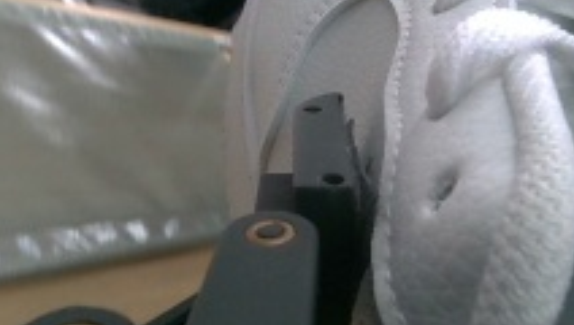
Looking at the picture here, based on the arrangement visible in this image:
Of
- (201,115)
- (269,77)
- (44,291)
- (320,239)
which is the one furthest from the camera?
(201,115)

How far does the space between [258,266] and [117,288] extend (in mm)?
281

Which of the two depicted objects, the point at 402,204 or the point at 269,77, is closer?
the point at 402,204

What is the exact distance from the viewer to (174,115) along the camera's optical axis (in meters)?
0.495

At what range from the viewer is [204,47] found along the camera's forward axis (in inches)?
24.80

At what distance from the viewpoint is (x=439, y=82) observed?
0.270ft

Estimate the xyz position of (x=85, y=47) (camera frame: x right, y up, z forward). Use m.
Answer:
(-0.166, 0.096, 0.500)

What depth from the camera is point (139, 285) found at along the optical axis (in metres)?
0.339

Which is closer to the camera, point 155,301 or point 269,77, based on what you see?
point 269,77

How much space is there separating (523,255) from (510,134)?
0.70 inches

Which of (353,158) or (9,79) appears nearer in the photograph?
(353,158)

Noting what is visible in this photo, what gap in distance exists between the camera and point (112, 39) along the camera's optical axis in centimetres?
53.5

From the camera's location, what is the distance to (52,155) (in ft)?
1.248

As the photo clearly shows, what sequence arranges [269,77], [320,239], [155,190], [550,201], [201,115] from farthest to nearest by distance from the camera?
1. [201,115]
2. [155,190]
3. [269,77]
4. [320,239]
5. [550,201]

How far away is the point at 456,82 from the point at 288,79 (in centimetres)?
5.6

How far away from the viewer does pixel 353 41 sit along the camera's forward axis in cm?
11.8

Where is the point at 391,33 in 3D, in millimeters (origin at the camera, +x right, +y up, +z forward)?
(19, 24, 107)

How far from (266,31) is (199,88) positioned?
1.349 feet

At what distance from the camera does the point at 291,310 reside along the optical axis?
0.206ft

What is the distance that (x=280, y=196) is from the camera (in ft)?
0.295

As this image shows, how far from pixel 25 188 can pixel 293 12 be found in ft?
0.864

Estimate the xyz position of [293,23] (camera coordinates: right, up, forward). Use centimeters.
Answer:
(0.2, 3.2, 13.7)
